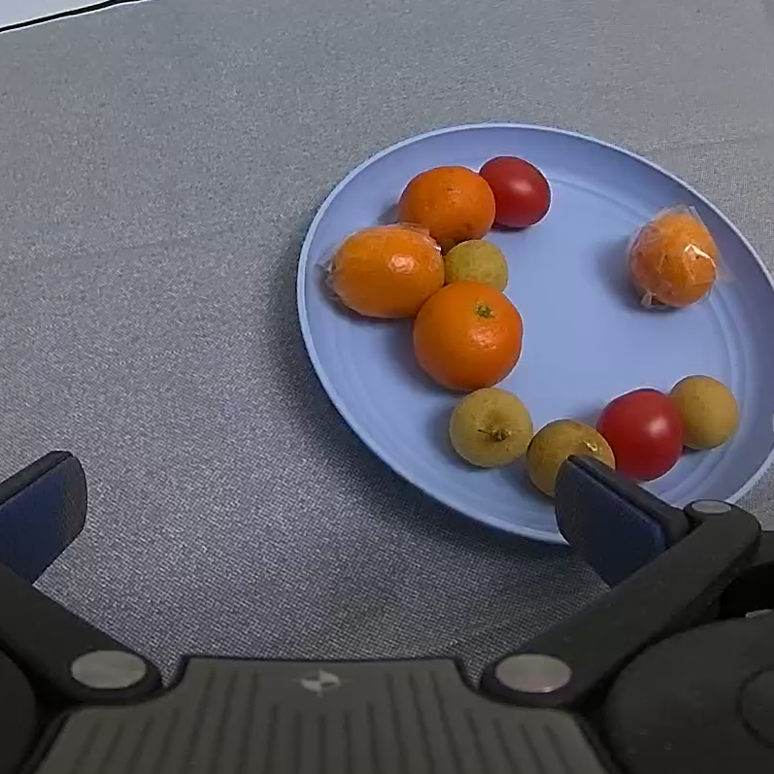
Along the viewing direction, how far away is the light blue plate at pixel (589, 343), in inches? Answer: It's about 10.7 inches away.
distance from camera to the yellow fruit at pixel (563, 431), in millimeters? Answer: Close to 219 millimeters.
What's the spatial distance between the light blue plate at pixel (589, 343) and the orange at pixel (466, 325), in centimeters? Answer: The distance is about 6.6 centimeters.
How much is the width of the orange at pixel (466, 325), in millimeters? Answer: Roughly 37 millimeters.
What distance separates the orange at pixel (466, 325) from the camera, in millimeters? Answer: Estimated at 239 millimeters.
